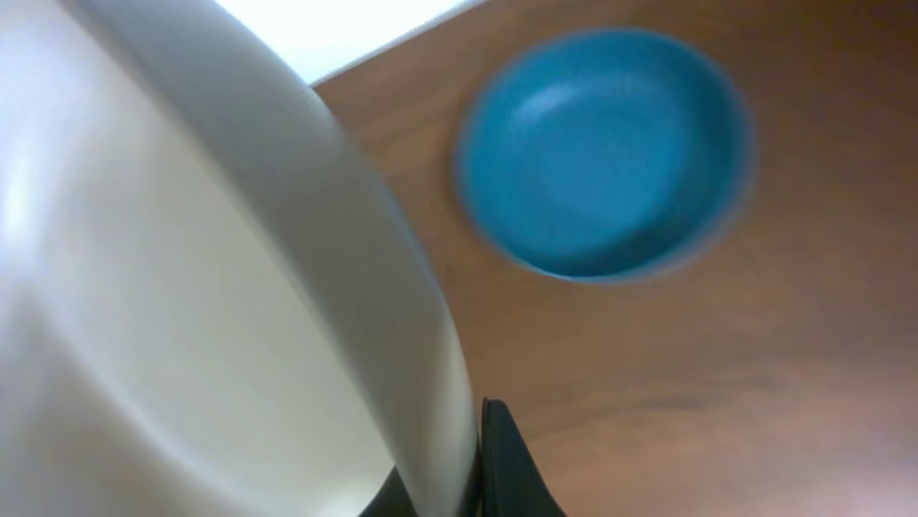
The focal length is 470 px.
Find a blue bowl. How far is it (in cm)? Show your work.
Location: (604, 157)
Endpoints: (458, 155), (750, 155)
Span in the image = 750 - 458 = 292 px
Actual span: about 21.8 cm
Depth = focal length * actual span / span in the image = 470 * 21.8 / 292 = 35.1 cm
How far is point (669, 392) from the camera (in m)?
0.33
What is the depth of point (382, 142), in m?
0.46
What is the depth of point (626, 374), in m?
0.34
